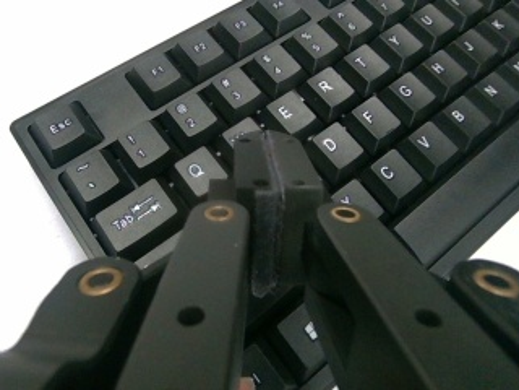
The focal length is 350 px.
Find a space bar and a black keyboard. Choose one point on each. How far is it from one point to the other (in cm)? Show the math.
Space bar: pixel (430, 229), depth ~ 11.1 cm
Black keyboard: pixel (424, 91), depth ~ 12.7 cm
Offset across the image ~ 4.9 cm
Depth offset = 12.7 - 11.1 = 1.6 cm
Straight-line distance = sqrt(offset across the image**2 + depth offset**2) = sqrt(4.9**2 + 1.6**2) = 5.2 cm
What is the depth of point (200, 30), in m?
0.134
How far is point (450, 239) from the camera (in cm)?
11.1
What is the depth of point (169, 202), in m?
0.108
